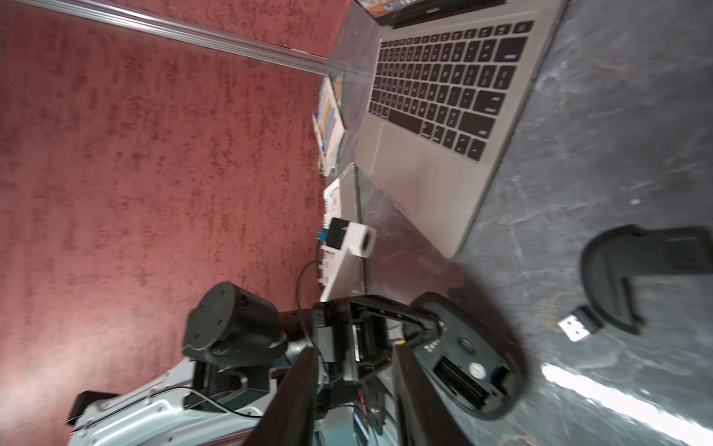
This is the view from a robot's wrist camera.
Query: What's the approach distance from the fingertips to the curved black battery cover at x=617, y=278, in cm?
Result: Something like 5.1 centimetres.
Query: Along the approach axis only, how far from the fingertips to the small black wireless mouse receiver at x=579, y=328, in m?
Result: 0.054 metres.
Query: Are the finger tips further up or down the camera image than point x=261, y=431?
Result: The finger tips are further up in the camera image.
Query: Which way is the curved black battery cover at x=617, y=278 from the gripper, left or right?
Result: Easy: right.
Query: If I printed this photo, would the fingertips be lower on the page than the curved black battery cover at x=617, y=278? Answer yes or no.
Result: Yes.
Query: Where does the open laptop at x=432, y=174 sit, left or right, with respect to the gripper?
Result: I'd say right.
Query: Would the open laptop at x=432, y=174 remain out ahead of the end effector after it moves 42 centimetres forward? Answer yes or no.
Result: no
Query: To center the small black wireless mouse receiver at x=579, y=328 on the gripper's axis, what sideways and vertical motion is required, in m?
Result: It's 0.147 metres to the right and 0.045 metres down.
